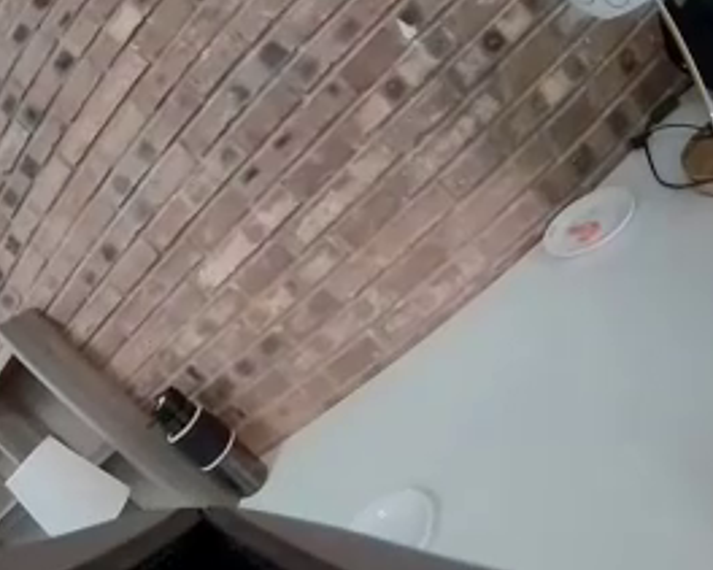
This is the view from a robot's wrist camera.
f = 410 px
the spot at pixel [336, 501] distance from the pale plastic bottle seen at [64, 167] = Can't see any pale plastic bottle
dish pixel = [401, 514]
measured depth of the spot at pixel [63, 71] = 54.4 centimeters
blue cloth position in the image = Not in frame
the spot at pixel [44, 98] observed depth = 55.1 centimeters
